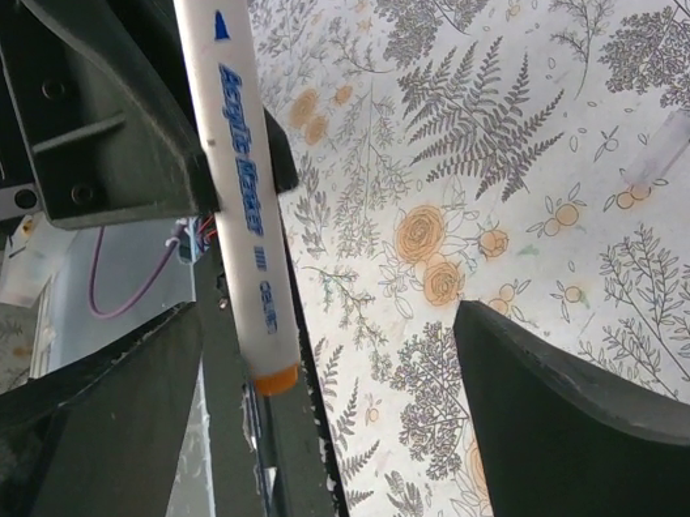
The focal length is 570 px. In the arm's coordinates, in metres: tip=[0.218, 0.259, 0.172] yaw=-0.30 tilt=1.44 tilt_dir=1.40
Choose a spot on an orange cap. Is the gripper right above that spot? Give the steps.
Orange cap: pixel (271, 384)
Spot straight below the gripper: (601, 408)
Error right in the picture ≈ 0.005 m, after correcting for the viewing angle (in raw pixels, the point is left of the landing spot)
Error up in the picture ≈ -0.025 m, after correcting for the viewing angle (in raw pixels, the point is above the landing spot)
Picture right, in the arm's axes = (cos(yaw), sin(yaw)) = (cos(-0.30), sin(-0.30)) = (0.955, -0.296)
Picture up, in the arm's axes = (-sin(yaw), cos(yaw)) = (0.296, 0.955)
Move = error right × picture right + error up × picture up = 0.005 × (0.955, -0.296) + (-0.025) × (0.296, 0.955) = (-0.003, -0.025) m
New position = tip + move = (0.218, 0.259) + (-0.003, -0.025) = (0.215, 0.234) m
Length of the move = √((-0.003)² + (-0.025)²) = 0.025 m
Lined up (within 0.02 m)? 0.025 ≥ 0.02, so no
